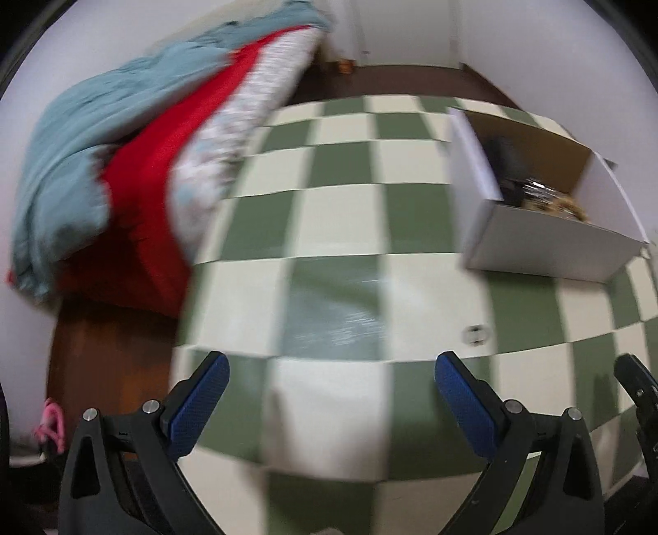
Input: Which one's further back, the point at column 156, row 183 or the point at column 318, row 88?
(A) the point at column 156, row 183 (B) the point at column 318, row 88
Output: (B) the point at column 318, row 88
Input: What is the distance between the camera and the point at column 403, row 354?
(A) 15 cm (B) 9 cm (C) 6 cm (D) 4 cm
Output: (A) 15 cm
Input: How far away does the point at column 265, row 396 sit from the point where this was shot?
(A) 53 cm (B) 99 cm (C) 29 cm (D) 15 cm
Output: (D) 15 cm
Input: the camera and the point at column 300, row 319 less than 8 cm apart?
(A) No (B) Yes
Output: (A) No
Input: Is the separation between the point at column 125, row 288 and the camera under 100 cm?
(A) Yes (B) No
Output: (A) Yes
